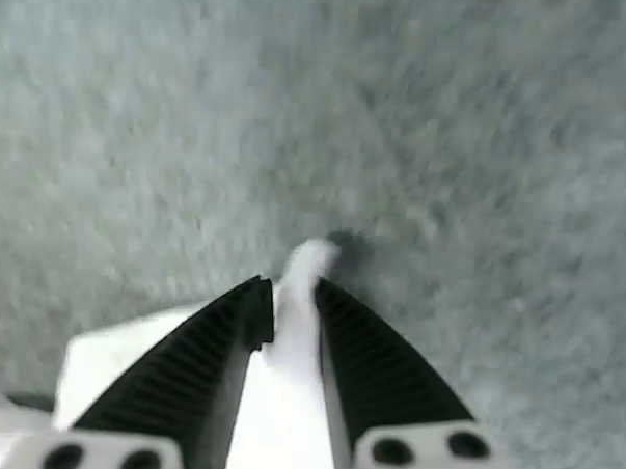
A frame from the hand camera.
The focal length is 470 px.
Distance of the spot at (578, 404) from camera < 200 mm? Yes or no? Yes.
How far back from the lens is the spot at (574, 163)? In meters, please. 0.104 m.
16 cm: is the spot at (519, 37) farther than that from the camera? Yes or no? No.
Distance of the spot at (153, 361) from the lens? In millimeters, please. 96 mm.
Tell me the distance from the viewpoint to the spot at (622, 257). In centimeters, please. 11.0 cm.
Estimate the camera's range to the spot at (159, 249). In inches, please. 5.6 in.
